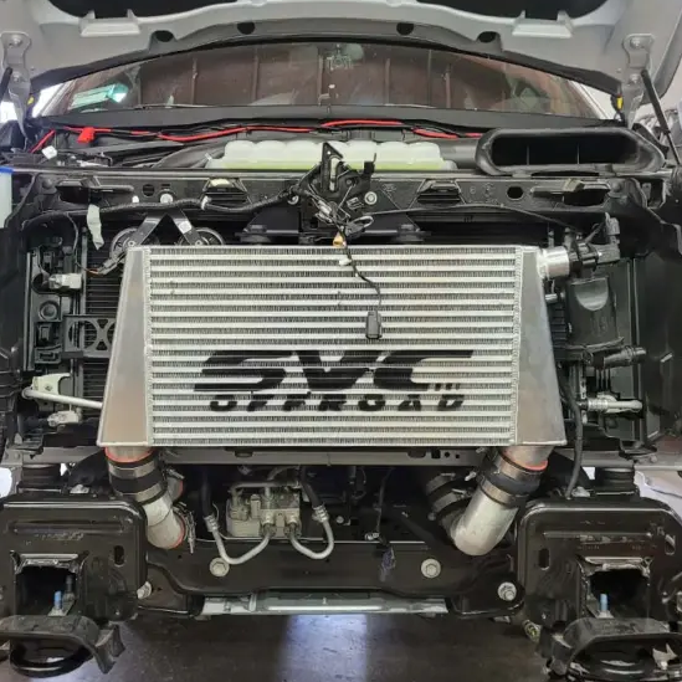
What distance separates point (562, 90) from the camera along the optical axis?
8.99 feet

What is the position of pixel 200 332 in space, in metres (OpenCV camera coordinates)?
(-0.33, -0.02, 1.55)

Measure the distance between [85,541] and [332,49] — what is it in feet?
6.59

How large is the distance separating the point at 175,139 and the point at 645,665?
208cm

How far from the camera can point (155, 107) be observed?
2445 millimetres

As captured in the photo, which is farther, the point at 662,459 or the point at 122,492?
the point at 662,459

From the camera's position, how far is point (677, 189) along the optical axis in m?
1.72

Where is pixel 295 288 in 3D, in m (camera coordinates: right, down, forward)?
(-0.11, -0.12, 1.55)

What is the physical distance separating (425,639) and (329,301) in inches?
65.6

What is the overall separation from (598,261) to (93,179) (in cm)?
129

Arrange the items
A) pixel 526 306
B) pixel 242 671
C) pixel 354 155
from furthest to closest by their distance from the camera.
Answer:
pixel 242 671
pixel 354 155
pixel 526 306

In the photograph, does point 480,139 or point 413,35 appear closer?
point 480,139

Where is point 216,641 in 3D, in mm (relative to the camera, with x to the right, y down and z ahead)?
(-477, 1154, 2535)

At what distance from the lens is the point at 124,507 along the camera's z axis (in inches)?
62.4

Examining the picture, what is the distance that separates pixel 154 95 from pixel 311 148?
3.32 ft

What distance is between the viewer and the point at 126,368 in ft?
5.02

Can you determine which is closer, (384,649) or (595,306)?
(595,306)

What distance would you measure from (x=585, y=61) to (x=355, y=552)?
6.48ft

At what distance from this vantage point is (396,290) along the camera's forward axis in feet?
5.09

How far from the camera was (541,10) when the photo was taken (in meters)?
2.55

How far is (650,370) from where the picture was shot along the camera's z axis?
1.79 metres

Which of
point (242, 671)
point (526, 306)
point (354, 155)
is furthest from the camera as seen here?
point (242, 671)

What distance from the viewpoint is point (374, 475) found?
6.83 feet
